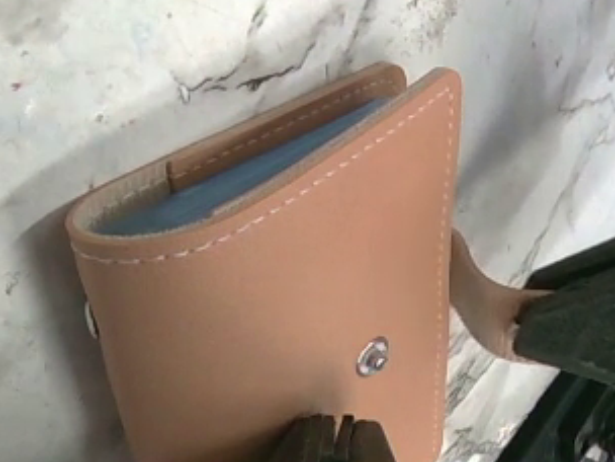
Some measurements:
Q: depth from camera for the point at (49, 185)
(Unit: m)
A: Around 0.111 m
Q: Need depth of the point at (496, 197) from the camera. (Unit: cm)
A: Around 21.5 cm
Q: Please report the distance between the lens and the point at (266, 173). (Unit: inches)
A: Around 4.8 in
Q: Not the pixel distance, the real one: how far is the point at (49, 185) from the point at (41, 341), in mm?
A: Around 23 mm
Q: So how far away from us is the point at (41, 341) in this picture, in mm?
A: Around 117 mm
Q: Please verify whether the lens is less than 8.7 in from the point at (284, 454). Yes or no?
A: Yes
